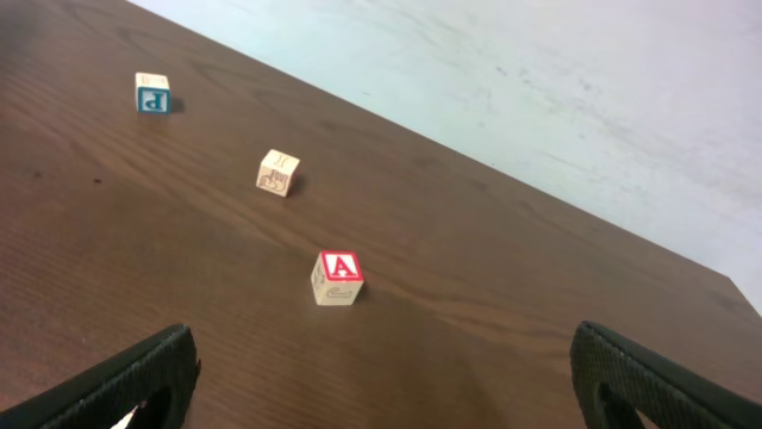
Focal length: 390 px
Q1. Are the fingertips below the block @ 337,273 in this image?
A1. Yes.

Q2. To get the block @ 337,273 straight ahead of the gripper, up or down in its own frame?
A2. Down.

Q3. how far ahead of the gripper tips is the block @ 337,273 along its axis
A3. About 171 mm.

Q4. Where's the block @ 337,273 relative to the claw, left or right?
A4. Left.

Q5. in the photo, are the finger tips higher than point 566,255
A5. No.

